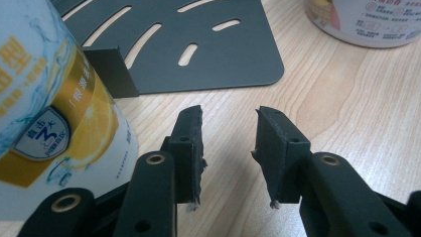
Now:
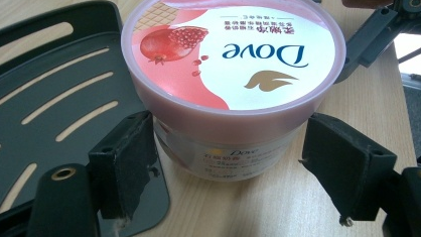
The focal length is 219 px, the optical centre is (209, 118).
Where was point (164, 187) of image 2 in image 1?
[278, 60]
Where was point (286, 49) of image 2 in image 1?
out of view
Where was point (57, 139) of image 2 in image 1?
[179, 10]
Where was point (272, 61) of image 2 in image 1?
out of view
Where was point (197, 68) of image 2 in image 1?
out of view
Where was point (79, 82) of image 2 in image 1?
out of view
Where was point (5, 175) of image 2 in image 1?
[136, 28]
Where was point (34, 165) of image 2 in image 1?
[159, 25]
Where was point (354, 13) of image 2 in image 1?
out of view
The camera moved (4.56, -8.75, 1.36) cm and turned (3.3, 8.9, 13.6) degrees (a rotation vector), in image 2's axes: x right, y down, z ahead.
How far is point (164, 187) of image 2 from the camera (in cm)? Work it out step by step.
Match in image 1: (278, 60)
Lens distortion: small
With the camera's turn undone = (278, 60) rotated by (-3.3, -8.9, -13.6) degrees = (228, 65)
Shift in y = 65 - 187 = -122 px
Pixels from centre = 65 - 118 = -53 px
Depth = (focal length · move down - pixels from centre · move ahead) / shift = (219 · (-8.75) - (-53) · 1.36) / (-122) = (-1916.25 - (-72.08)) / (-122) = -1844.17 / (-122) = 15.1 cm
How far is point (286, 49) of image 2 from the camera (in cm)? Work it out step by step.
Match in image 1: out of view, so can't triangulate
Estimated depth ≈ 8.0 cm
